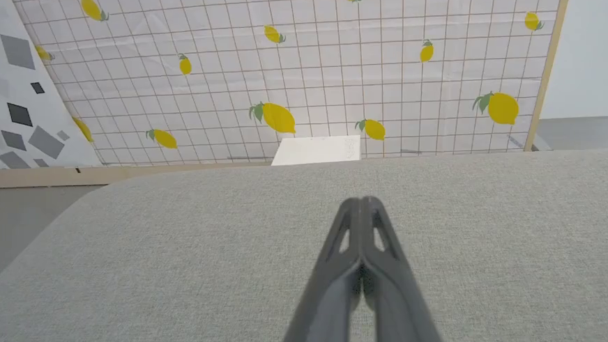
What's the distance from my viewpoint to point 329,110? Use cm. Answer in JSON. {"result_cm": 91.5}
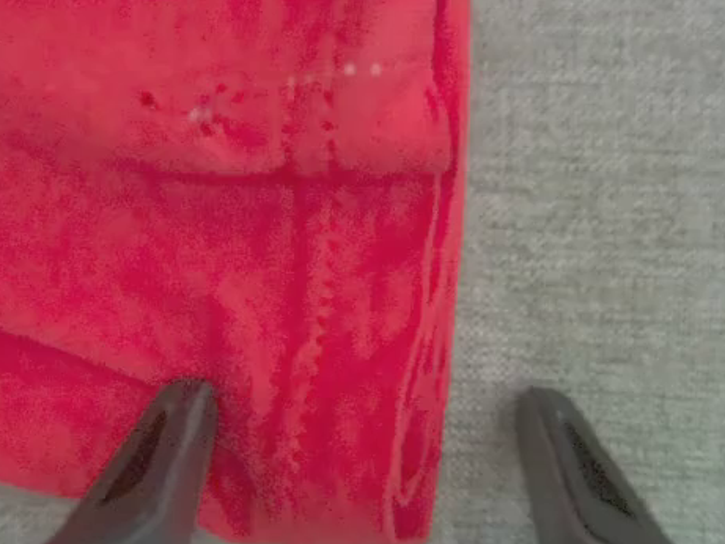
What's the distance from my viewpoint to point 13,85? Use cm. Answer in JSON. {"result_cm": 9.8}
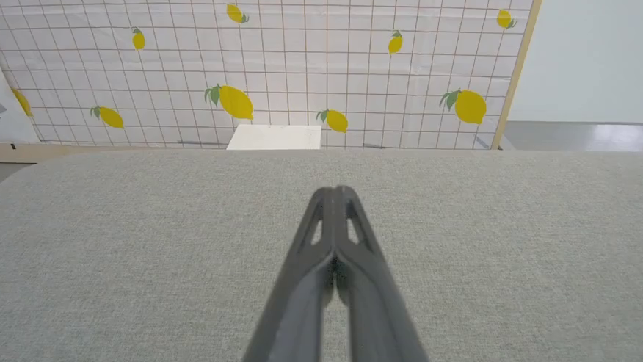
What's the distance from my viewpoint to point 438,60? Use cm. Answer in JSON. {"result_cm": 83.5}
